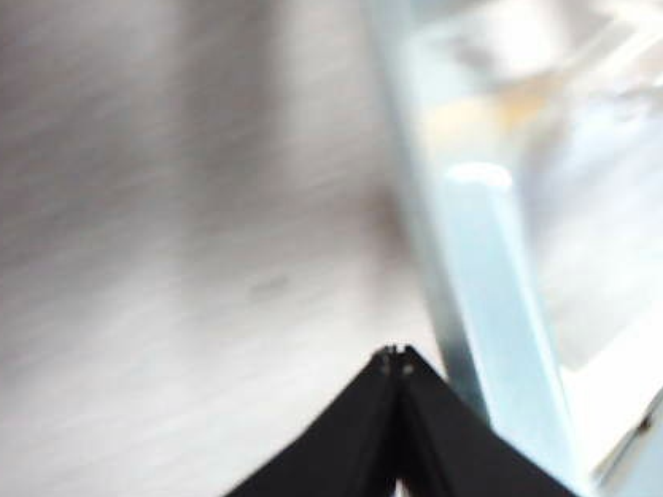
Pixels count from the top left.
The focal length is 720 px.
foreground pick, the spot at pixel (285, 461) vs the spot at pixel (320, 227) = spot at pixel (285, 461)
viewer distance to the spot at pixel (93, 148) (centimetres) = 15.1
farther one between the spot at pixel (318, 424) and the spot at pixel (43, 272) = spot at pixel (43, 272)
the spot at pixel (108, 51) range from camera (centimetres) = 15.1
